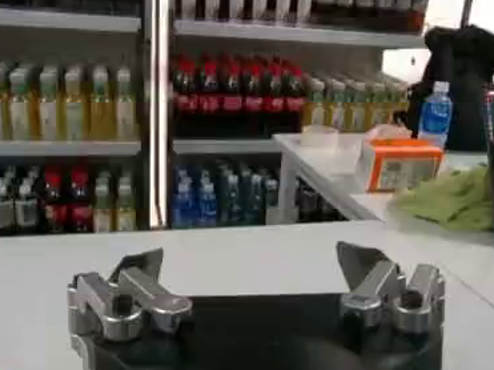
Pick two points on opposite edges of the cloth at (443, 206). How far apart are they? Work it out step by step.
Real span ≈ 9.4 cm
Edges: (437, 175), (448, 227)
Apparent span = √((448 − 437)² + (227 − 175)²) = 53 px
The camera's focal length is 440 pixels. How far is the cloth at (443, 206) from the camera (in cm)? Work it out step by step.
Depth = focal length × real span ÷ apparent span = 440 × 9.4 ÷ 53 = 78.0 cm
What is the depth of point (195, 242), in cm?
61.3
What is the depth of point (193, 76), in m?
1.366
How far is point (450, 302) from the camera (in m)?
0.516
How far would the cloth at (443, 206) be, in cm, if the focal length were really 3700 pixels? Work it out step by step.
Depth = focal length × real span ÷ apparent span = 3700 × 9.4 ÷ 53 = 656.2 cm
